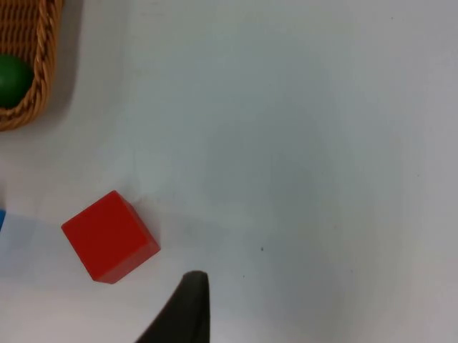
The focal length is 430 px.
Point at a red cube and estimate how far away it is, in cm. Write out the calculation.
Position in the image: (109, 236)
Endpoints: (88, 206), (131, 270)
Apparent size = sqrt((131 - 88)**2 + (270 - 206)**2) = 77 px
Real size ~ 6.2 cm
Depth = focal length * real size / apparent size = 430 * 6.2 / 77 = 34.6 cm
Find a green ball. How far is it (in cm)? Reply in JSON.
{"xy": [12, 78], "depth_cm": 35.9}
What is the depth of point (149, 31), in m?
0.432
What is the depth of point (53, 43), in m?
0.365
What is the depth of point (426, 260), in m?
0.360
